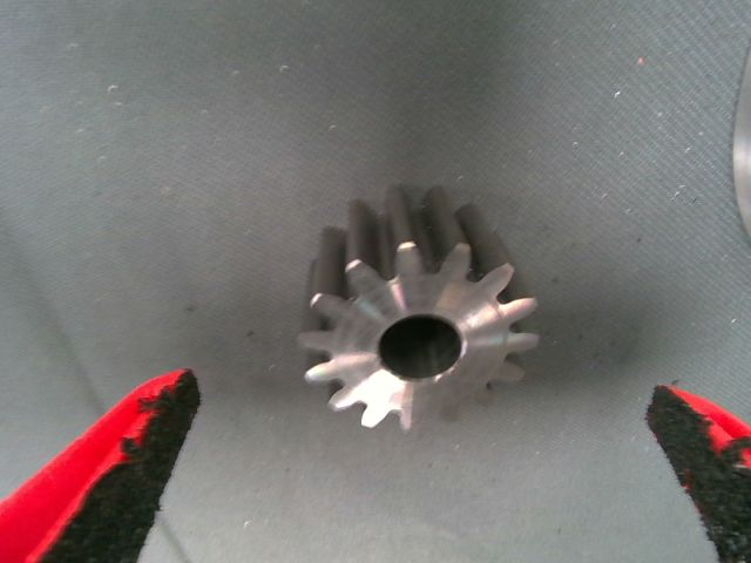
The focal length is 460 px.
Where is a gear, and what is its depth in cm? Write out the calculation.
Location: (420, 337)
Edges: (359, 202), (450, 406)
Size in pixels = √((450 - 359)² + (406 - 202)²) = 223 px
True size ≈ 4.3 cm
Depth = focal length × true size / size in pixels = 460 × 4.3 / 223 = 8.9 cm
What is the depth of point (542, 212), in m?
0.094
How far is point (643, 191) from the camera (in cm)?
9.3
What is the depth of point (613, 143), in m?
0.087
